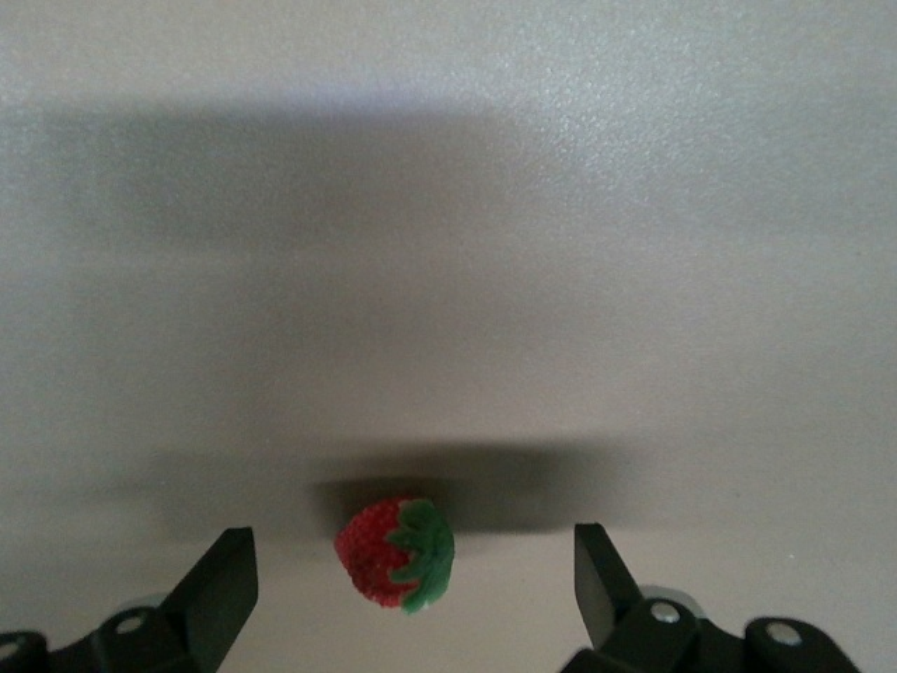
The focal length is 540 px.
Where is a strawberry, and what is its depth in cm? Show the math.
Position in the image: (397, 546)
Edge pixels: (372, 505), (429, 604)
Span in pixels = √((429 - 372)² + (604 - 505)²) = 114 px
True span ≈ 3.1 cm
Depth = focal length × true span / span in pixels = 540 × 3.1 / 114 = 14.7 cm
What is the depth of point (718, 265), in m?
0.141
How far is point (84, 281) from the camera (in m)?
0.139
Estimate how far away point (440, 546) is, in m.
0.151
